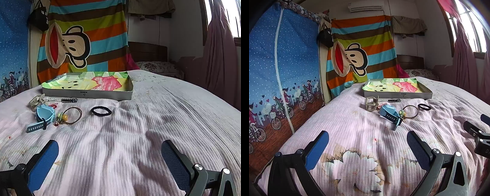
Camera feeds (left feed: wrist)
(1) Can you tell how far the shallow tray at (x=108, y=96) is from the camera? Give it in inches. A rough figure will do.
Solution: 16 inches.
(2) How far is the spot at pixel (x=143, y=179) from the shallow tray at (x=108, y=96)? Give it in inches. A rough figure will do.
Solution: 11 inches.
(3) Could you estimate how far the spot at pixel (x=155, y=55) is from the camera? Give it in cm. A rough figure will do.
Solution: 177 centimeters.
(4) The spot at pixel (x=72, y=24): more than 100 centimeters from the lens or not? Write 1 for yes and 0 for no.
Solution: 1
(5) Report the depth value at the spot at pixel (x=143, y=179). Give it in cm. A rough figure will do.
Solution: 15 centimeters.
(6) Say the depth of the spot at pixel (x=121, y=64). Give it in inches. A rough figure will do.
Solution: 61 inches.
